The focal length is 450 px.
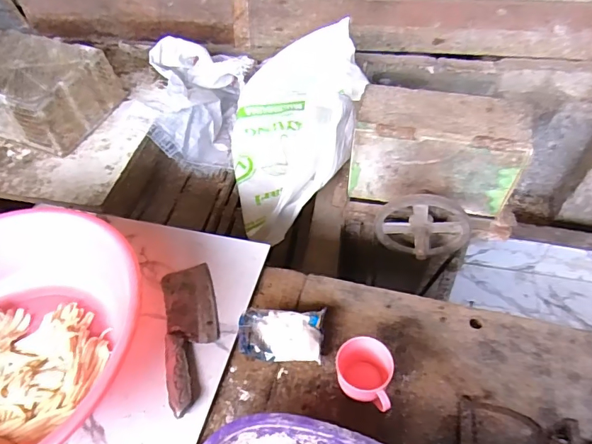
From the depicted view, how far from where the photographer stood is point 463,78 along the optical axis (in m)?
1.609

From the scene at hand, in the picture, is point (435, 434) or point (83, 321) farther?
point (83, 321)

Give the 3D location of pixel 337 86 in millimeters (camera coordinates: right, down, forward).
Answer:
(132, -432, 1435)

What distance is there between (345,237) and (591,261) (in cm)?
103.3

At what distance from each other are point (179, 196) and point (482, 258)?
1154 millimetres

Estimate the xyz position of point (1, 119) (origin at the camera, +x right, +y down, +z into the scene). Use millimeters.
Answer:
(-875, -305, 1331)

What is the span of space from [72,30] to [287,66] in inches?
36.38

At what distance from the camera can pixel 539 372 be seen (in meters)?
0.653

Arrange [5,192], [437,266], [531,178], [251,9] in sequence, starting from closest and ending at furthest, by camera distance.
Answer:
[437,266]
[5,192]
[251,9]
[531,178]

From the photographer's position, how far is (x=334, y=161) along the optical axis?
1.122 metres

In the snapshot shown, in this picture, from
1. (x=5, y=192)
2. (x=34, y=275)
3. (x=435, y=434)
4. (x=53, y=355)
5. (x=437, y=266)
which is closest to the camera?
(x=435, y=434)

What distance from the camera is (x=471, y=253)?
167.9cm

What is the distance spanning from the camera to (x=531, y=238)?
5.428 ft

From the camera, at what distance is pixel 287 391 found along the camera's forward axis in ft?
2.127

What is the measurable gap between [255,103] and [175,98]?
0.254 meters

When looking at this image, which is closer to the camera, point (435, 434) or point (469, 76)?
point (435, 434)

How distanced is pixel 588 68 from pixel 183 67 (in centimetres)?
141.7

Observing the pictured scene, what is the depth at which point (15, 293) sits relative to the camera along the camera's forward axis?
0.763m

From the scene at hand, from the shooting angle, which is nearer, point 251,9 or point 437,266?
point 437,266

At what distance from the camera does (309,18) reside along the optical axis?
1.573 m

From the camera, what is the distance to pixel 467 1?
151.3 cm

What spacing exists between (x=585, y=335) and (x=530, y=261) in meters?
1.103

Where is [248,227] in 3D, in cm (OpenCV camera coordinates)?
(-12.8, 1.5, 121.9)
